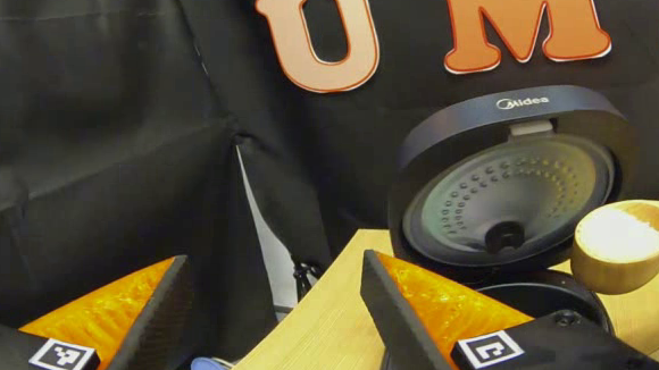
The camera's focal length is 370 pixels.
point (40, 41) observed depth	49 cm
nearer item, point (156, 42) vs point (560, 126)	point (560, 126)
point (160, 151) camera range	82 cm
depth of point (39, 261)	50 cm
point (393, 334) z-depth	12 cm
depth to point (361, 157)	97 cm
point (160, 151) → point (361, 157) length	52 cm
